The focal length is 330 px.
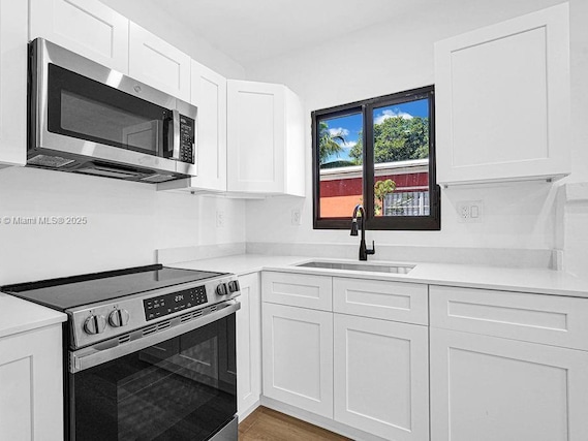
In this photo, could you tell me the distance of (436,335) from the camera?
1.57 metres

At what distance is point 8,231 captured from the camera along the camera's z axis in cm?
142

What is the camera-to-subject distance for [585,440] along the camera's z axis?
4.32 ft

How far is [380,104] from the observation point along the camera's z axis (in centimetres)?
242

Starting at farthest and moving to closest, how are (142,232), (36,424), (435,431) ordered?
(142,232), (435,431), (36,424)

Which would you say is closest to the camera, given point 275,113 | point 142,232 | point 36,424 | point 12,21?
point 36,424

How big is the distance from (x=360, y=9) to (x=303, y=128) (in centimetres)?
88

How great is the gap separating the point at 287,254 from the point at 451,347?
1.45 meters

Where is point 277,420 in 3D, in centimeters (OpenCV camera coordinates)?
(-10, 122, 200)

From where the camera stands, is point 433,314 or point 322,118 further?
point 322,118

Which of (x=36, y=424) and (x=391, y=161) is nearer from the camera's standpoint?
(x=36, y=424)

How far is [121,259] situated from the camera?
1.89 meters

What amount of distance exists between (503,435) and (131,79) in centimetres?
230

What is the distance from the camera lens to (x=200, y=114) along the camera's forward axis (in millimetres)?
2017

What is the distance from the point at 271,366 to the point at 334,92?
6.68 feet

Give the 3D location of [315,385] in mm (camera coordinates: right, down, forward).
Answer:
(123, 955, 1909)

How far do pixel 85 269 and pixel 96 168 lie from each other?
547mm

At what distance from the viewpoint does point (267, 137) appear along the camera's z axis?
2.37 meters

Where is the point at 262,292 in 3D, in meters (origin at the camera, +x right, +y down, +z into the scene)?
(-0.20, 0.46, 2.08)

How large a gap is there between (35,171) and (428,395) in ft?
7.03

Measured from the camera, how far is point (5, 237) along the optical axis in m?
1.41

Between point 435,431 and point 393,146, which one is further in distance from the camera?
point 393,146

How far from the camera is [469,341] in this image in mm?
1505
